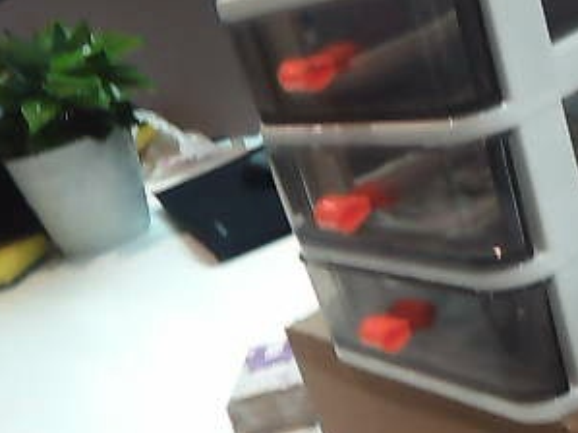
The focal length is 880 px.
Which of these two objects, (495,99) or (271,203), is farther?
(271,203)

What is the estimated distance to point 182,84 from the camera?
1369 millimetres

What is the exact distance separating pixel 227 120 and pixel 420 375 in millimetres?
1027

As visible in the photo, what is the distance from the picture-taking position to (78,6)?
4.896ft

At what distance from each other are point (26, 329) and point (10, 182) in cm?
29.1

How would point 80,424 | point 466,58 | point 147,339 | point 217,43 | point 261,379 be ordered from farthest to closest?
point 217,43 > point 147,339 > point 80,424 > point 261,379 > point 466,58

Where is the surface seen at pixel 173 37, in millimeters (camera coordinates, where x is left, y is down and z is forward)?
(172, -265, 1333)

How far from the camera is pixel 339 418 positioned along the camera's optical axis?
422 millimetres

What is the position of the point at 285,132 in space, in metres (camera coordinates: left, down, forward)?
(0.001, -0.031, 0.331)

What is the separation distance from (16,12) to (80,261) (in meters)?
0.794

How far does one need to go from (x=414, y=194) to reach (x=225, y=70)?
101.8cm

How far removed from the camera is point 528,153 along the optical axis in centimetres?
26.3

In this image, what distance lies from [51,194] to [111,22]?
1.678 ft

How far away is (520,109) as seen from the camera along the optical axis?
26.0cm

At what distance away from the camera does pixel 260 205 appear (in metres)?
0.924

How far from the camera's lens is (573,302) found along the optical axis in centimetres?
27.9

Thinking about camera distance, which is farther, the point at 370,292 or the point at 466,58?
the point at 370,292

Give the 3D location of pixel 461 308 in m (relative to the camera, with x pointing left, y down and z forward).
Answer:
(-0.059, 0.032, 0.299)

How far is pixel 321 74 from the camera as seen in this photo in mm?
291

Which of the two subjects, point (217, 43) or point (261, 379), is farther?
point (217, 43)

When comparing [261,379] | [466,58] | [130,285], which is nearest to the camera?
[466,58]

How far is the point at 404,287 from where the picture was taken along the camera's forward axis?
0.318 m

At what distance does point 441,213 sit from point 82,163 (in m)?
0.765
